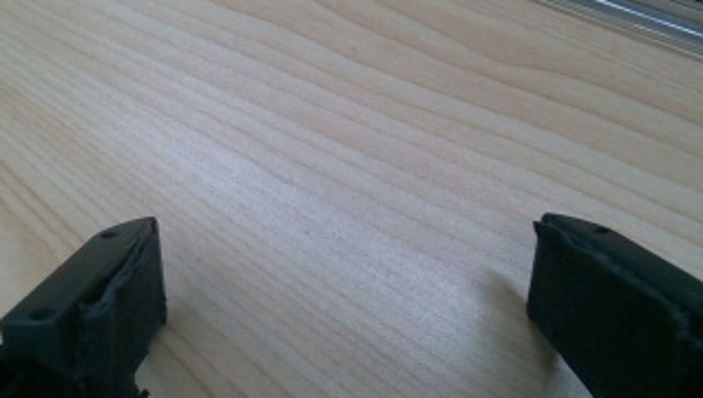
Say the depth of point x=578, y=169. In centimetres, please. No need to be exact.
The depth is 13 centimetres.
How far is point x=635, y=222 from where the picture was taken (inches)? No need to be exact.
Looks like 5 inches.
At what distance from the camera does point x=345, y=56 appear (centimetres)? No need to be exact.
That's 14 centimetres.
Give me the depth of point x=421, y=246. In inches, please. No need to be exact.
4 inches, roughly.
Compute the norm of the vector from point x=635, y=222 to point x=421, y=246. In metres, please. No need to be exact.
It comes to 0.05 metres.
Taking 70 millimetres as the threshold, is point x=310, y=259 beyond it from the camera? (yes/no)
yes
